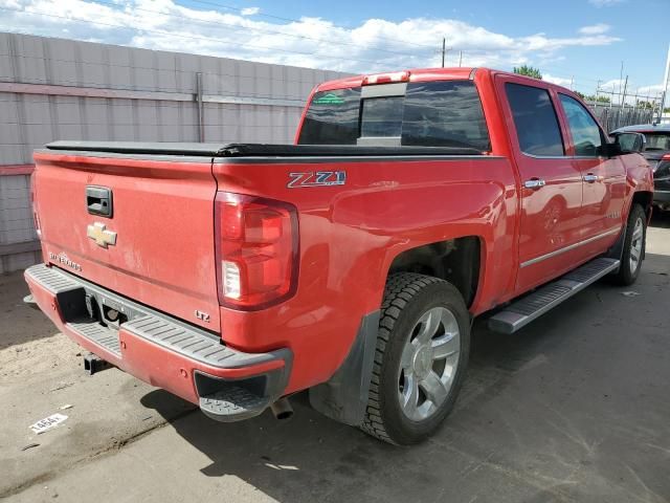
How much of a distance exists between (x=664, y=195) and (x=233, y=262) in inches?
382

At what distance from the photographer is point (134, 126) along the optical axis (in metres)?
7.20

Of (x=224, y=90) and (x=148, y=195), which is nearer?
(x=148, y=195)

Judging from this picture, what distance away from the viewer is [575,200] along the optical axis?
14.3 ft

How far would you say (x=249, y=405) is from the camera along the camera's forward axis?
209cm

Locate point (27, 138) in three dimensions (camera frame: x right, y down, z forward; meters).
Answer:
(-3.47, -1.27, 6.21)

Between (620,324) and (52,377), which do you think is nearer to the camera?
(52,377)

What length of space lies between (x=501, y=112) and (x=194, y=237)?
90.9 inches

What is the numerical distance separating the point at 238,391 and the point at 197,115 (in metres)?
6.52

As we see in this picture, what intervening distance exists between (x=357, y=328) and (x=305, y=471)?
89 cm

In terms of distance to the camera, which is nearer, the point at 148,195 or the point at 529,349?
the point at 148,195

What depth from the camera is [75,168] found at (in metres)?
2.86

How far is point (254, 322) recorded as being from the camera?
207cm

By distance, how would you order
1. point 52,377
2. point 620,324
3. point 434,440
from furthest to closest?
point 620,324, point 52,377, point 434,440

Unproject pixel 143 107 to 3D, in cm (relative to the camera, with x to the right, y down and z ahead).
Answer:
(-253, -190, 728)

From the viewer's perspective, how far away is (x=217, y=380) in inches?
81.4

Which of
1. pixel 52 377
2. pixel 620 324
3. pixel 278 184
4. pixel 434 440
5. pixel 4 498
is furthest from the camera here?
pixel 620 324

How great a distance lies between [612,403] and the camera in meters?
3.53

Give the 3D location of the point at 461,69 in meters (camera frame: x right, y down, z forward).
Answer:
(0.85, -1.23, 3.72)

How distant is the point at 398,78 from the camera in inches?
159

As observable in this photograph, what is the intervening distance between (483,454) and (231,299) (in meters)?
1.72

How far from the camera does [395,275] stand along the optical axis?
2.91 meters

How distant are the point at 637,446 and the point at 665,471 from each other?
230 millimetres
